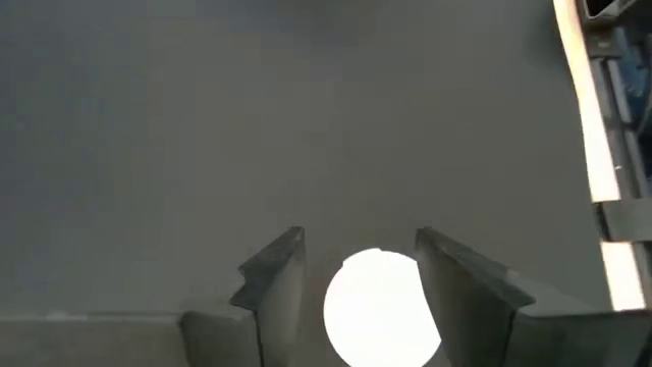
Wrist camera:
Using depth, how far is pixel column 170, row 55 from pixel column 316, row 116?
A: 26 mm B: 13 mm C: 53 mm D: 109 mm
D
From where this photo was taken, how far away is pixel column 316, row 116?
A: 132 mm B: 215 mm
B
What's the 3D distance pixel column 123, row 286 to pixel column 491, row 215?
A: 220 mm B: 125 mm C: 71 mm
A
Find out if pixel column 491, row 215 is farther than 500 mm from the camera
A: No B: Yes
A
